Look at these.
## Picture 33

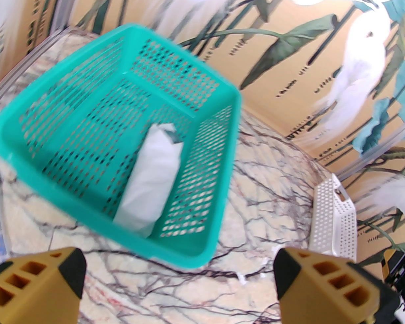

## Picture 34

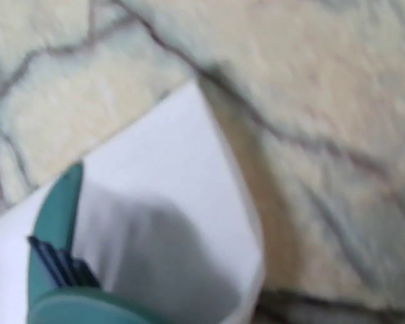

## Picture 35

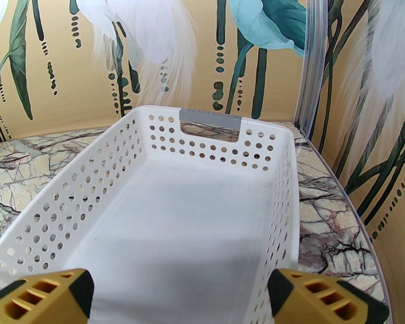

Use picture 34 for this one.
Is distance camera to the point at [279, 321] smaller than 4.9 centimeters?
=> no
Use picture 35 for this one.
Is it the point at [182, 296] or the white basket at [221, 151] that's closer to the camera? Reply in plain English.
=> When the point at [182, 296] and the white basket at [221, 151] are compared by distance to the camera, the closer is the point at [182, 296].
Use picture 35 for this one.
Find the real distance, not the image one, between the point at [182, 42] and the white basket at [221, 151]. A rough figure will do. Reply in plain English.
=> In the real scene, the point at [182, 42] and the white basket at [221, 151] are separated by 24 centimeters, point to point.
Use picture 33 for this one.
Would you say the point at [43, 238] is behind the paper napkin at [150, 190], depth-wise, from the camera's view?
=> no
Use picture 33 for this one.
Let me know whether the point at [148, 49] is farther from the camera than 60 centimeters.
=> no
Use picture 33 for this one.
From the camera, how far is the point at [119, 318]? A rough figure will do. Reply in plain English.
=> The range from the camera to the point at [119, 318] is 20 centimeters.
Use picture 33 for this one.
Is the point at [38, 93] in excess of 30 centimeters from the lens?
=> no
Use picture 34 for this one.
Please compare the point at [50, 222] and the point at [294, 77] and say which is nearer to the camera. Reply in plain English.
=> Measured from the camera, the closer of the point at [50, 222] and the point at [294, 77] is the point at [294, 77].
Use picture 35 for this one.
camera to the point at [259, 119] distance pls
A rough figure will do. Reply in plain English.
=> The point at [259, 119] is at a depth of 45 centimeters.
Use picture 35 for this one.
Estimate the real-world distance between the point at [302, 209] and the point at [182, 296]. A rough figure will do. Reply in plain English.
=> The 3D distance between the point at [302, 209] and the point at [182, 296] comes to 18 centimeters.
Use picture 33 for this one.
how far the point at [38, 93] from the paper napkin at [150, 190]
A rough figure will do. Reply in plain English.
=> From the point at [38, 93] to the paper napkin at [150, 190] it is 19 centimeters.
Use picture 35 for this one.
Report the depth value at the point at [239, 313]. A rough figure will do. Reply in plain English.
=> The camera is separated from the point at [239, 313] by 14 centimeters.
